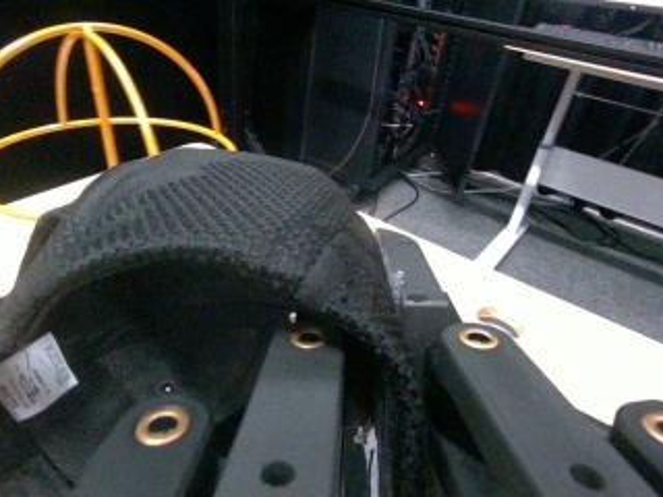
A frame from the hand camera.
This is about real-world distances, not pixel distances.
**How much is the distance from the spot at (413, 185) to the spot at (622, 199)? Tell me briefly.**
Looks like 2.8 ft.

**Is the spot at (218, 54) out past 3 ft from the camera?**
yep

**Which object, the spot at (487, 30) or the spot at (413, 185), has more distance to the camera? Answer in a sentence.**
The spot at (413, 185) sits farther back.

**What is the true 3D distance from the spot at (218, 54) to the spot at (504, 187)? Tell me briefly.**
Looks like 4.4 ft.

